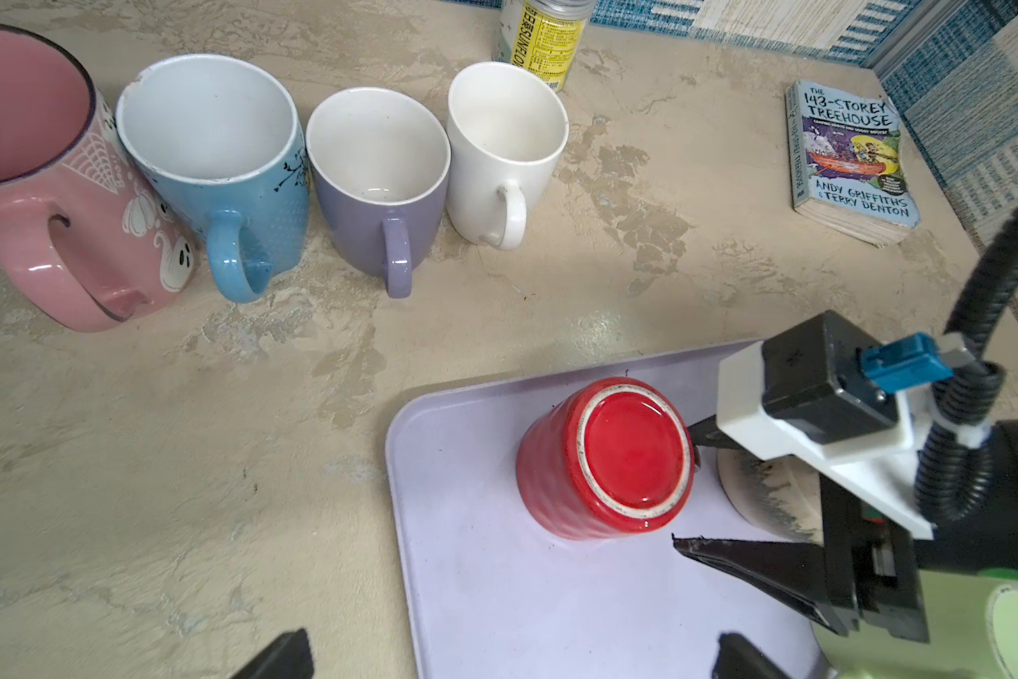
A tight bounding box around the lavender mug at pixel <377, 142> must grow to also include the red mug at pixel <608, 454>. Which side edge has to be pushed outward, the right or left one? Right.
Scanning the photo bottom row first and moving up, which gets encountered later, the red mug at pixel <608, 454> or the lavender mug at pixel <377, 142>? The lavender mug.
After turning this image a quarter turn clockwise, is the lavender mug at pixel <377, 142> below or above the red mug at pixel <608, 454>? Above.
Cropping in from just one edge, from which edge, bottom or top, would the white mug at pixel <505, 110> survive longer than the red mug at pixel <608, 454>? Bottom.
